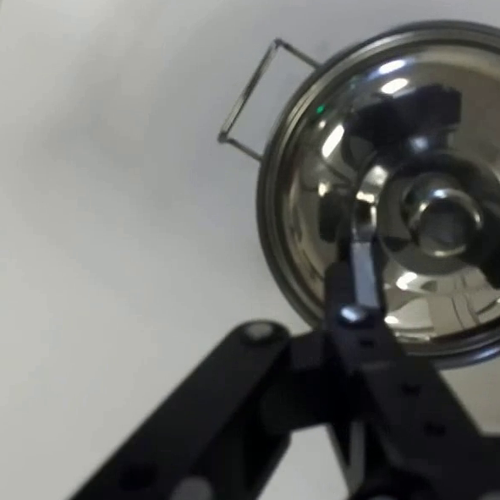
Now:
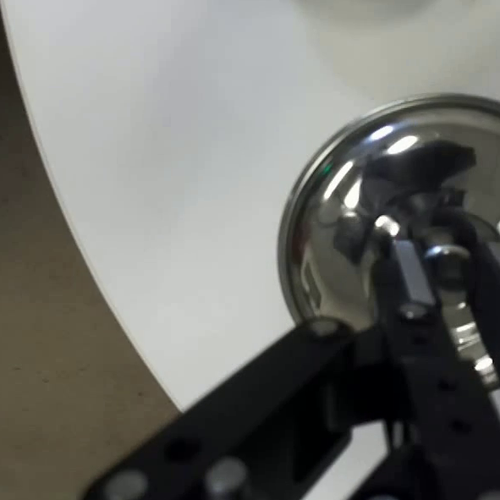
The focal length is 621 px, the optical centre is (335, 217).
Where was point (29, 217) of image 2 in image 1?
hidden
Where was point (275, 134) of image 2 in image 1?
hidden
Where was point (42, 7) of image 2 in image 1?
[11, 196]
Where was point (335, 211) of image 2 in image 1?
moved
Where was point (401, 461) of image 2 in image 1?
on the gripper
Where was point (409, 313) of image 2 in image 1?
on the gripper
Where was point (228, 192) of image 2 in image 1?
hidden
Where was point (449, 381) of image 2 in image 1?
on the gripper
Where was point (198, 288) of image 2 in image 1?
out of view
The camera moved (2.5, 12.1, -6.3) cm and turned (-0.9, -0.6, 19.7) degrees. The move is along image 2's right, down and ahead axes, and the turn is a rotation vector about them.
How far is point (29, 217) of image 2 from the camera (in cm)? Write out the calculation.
Match in image 1: hidden, so can't triangulate
Estimated depth ≈ 106.4 cm
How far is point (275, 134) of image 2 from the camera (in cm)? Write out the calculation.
Match in image 1: hidden, so can't triangulate
Estimated depth ≈ 30.3 cm
